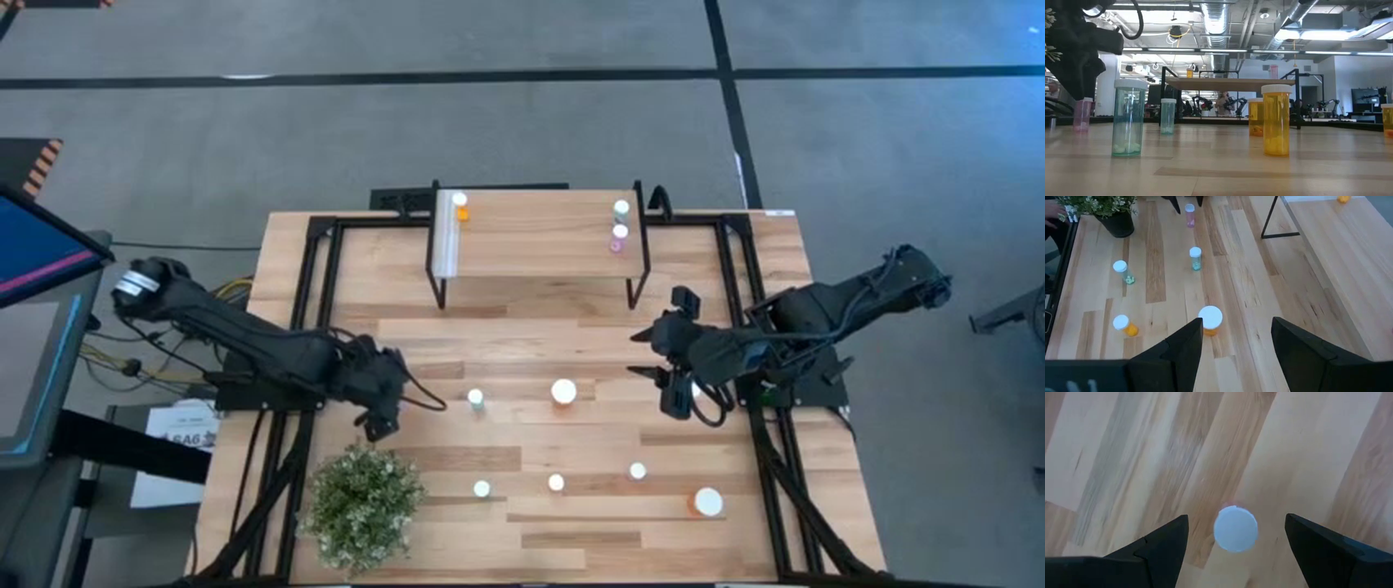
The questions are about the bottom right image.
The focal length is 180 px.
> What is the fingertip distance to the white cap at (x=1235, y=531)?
Approximately 0.2 in.
